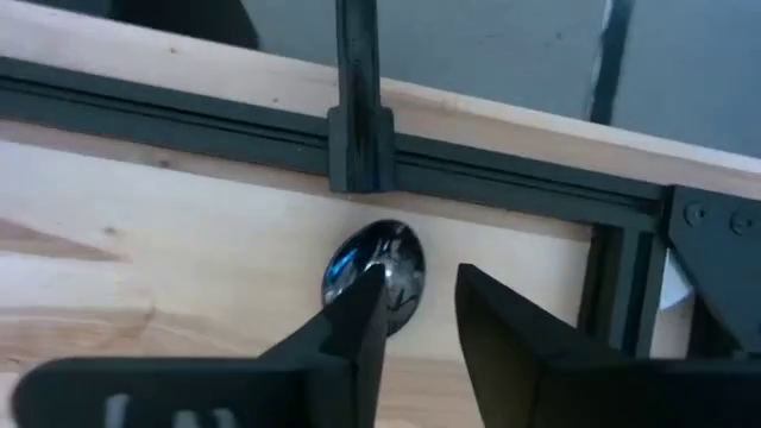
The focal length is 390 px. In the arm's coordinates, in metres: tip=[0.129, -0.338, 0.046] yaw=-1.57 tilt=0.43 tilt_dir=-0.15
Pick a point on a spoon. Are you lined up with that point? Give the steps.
Spoon: pixel (384, 244)
Where the gripper would land: (405, 272)
Gap right in the image ≈ -0.009 m
Gap up in the image ≈ 0.011 m
Image right, in the arm's axes = (cos(yaw), sin(yaw)) = (cos(-1.57), sin(-1.57)) = (0.001, -1.000)
Image up, in the arm's axes = (-sin(yaw), cos(yaw)) = (1.000, 0.001)
Move = gap right × image right + gap up × image up = -0.009 × (0.001, -1.000) + 0.011 × (1.000, 0.001) = (0.011, 0.009) m
New position = tip + move = (0.129, -0.338) + (0.011, 0.009) = (0.140, -0.329) m
Length of the move = √(0.011² + 0.009²) = 0.014 m
Lined up (within 0.02 m)? 0.014 < 0.02, so yes
